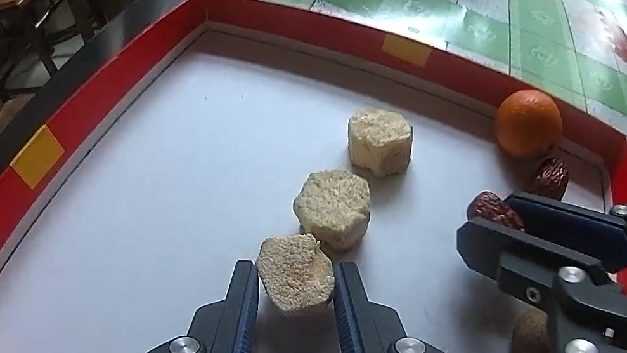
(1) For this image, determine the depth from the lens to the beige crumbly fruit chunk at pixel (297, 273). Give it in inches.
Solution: Around 4.6 inches.
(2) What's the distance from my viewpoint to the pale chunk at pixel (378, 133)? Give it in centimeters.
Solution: Around 15.3 centimeters.
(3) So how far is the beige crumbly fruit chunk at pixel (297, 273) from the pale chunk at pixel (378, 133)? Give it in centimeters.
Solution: Around 6.8 centimeters.
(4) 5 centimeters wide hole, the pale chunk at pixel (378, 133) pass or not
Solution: Yes.
